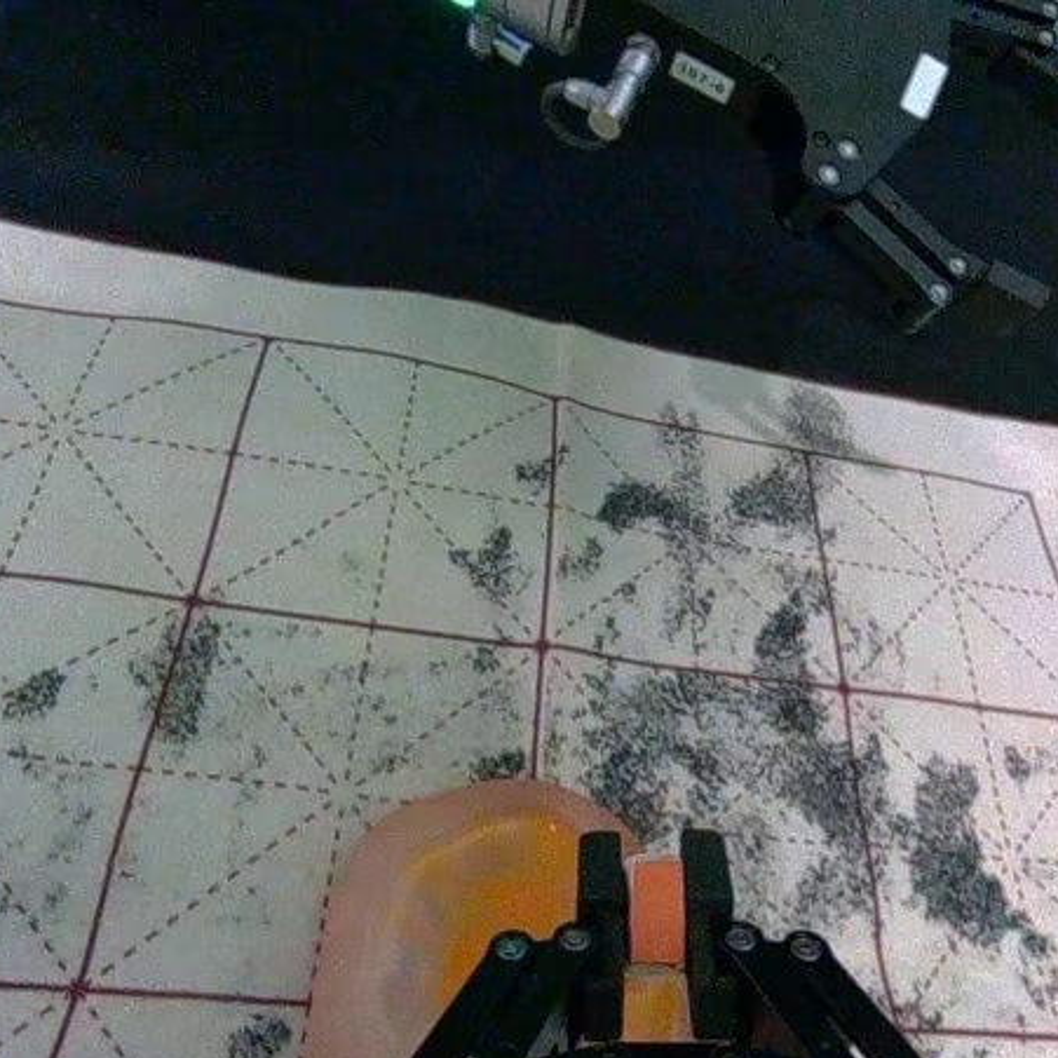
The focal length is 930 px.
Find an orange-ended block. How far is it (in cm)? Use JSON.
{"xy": [655, 878], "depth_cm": 15.5}
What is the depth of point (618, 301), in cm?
37.0
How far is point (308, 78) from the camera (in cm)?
40.0
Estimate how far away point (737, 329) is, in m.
0.38
